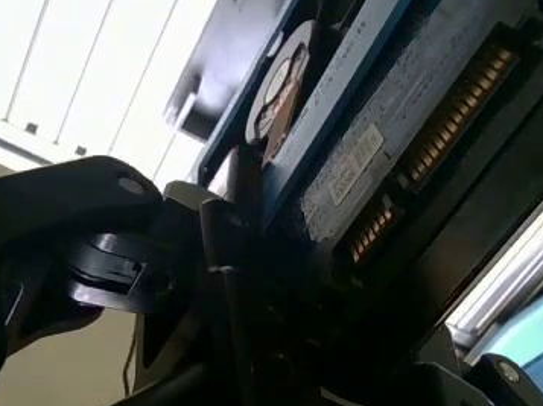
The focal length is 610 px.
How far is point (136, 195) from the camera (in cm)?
10.8
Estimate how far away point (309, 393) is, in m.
0.083
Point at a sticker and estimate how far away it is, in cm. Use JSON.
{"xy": [347, 171], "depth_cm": 11.5}
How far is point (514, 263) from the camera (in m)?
0.539
